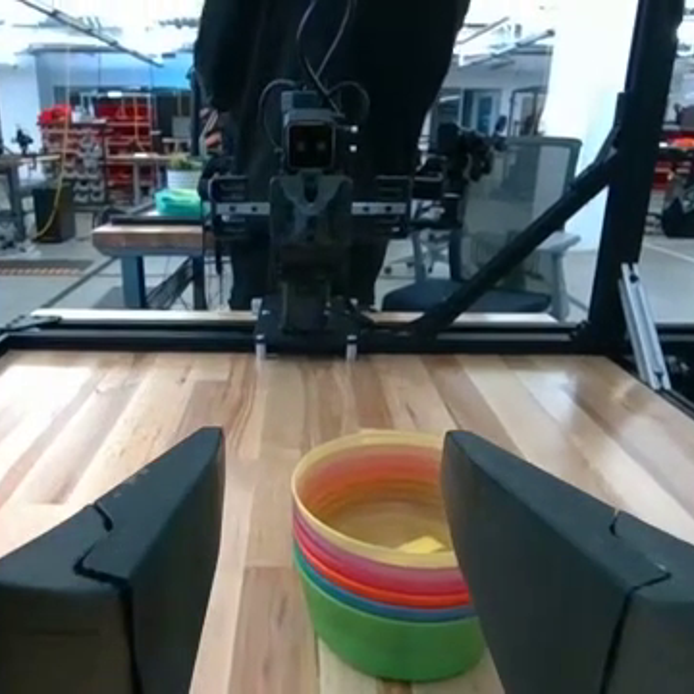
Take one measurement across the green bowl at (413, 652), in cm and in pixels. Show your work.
Actual size ≈ 8.5 cm
Edges: (312, 617), (477, 661)
Apparent size = √((477 - 312)² + (661 - 617)²) = 171 px
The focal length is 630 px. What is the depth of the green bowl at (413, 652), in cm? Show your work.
Distance from the camera = focal length × actual size / apparent size = 630 × 8.5 / 171 = 31.3 cm
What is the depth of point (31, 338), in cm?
79.4
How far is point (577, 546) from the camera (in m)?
0.07
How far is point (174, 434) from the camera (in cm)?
56.8
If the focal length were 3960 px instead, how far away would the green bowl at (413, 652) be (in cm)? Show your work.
Distance from the camera = focal length × actual size / apparent size = 3960 × 8.5 / 171 = 196.8 cm
